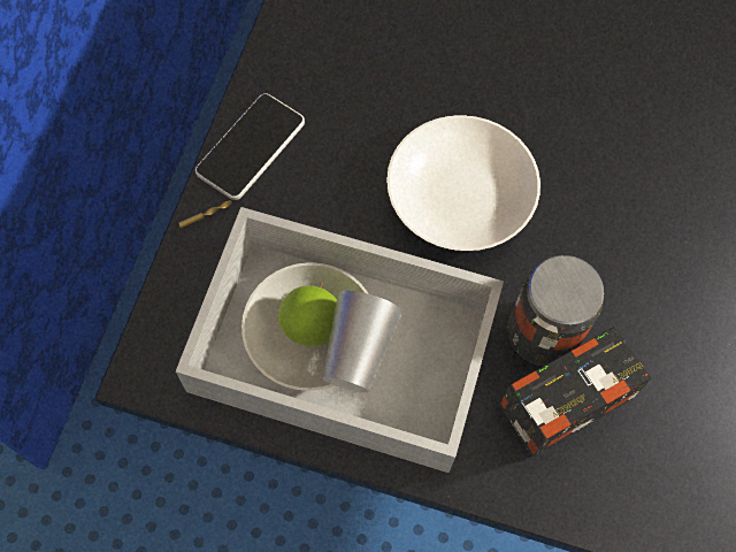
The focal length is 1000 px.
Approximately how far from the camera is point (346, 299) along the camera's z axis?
103.0 cm

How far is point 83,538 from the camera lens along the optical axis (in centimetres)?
172.8

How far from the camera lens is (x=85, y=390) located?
1832 millimetres

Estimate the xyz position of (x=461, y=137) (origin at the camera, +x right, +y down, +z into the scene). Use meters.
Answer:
(0.114, -0.168, 1.210)

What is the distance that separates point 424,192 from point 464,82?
168mm

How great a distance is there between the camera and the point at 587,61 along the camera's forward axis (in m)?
1.276

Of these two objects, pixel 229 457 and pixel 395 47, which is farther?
pixel 229 457

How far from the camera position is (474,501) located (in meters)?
1.056

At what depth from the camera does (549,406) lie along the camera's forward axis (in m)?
1.017

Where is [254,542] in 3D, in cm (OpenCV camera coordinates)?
(-19.7, 46.3, 173.1)

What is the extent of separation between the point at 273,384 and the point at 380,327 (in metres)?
0.156

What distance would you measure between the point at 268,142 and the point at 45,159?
0.407m

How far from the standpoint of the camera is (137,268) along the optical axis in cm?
192.9

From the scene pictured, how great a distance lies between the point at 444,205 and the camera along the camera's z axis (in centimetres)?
118.8

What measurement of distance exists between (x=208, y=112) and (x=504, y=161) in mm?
1021

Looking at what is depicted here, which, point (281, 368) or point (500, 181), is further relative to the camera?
point (500, 181)

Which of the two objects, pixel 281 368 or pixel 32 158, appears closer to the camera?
pixel 281 368
